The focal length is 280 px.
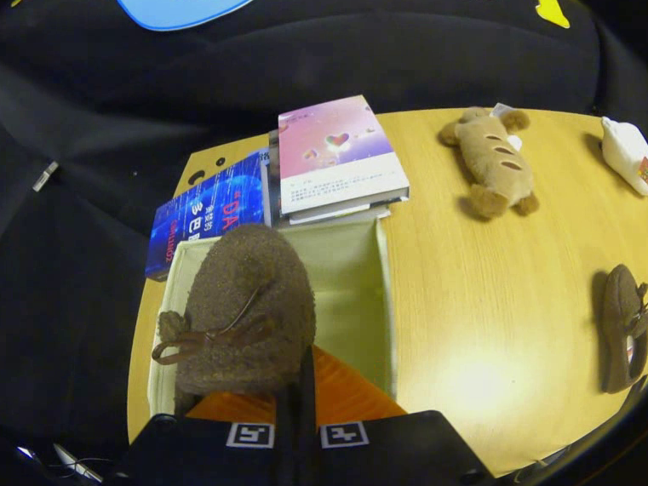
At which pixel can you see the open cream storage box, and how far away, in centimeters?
(360, 286), 33.8 centimeters

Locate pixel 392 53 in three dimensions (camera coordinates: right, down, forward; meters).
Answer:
(0.155, -0.447, 0.437)

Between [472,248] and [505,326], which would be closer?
[505,326]

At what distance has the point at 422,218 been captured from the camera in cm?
40.0

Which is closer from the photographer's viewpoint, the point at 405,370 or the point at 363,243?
the point at 363,243

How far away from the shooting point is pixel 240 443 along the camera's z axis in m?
0.056

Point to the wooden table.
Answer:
(479, 294)

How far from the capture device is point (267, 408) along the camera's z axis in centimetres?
8.3

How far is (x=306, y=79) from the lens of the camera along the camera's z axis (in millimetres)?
506

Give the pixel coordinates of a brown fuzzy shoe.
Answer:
(245, 307)

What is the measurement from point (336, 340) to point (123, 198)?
2.861 feet

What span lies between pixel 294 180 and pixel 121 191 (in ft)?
2.460

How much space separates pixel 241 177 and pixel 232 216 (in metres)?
0.088

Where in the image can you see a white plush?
[628,155]

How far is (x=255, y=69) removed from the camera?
471mm

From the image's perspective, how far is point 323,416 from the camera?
0.078 meters

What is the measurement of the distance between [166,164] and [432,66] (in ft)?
2.638

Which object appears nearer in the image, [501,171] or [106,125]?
[501,171]

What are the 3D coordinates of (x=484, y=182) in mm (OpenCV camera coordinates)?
(234, -98, 350)

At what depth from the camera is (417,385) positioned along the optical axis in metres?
0.295

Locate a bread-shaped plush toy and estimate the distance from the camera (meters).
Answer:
[495,160], 0.337 meters

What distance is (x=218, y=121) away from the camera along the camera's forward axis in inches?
24.15
